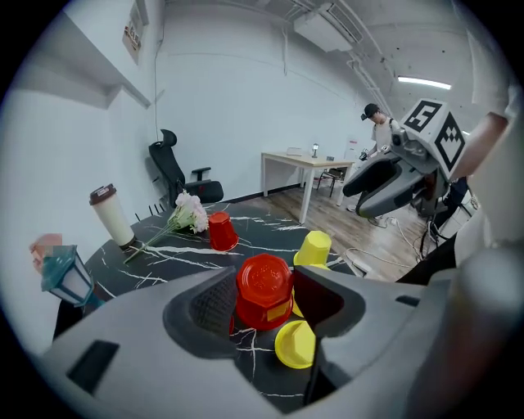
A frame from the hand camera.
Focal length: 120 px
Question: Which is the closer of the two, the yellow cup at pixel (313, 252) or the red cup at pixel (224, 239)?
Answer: Should be the yellow cup.

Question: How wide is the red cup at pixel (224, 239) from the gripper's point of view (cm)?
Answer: Best guess: 5.5 centimetres.

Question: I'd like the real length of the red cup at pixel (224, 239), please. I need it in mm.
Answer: It's 95 millimetres long.

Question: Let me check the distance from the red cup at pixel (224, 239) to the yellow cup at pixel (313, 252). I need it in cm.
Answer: Around 19.6 centimetres, point to point.

